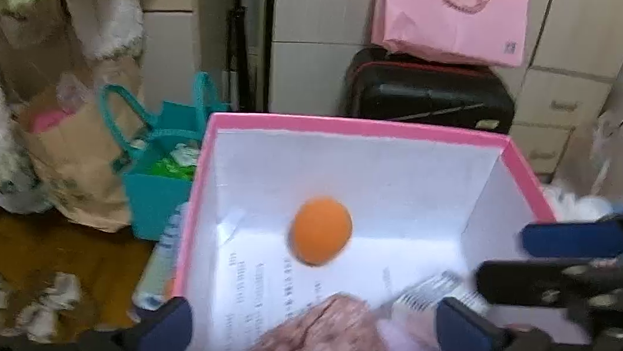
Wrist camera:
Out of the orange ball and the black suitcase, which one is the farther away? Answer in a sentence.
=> The black suitcase is further.
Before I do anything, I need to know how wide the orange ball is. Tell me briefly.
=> Looks like 4.1 centimeters.
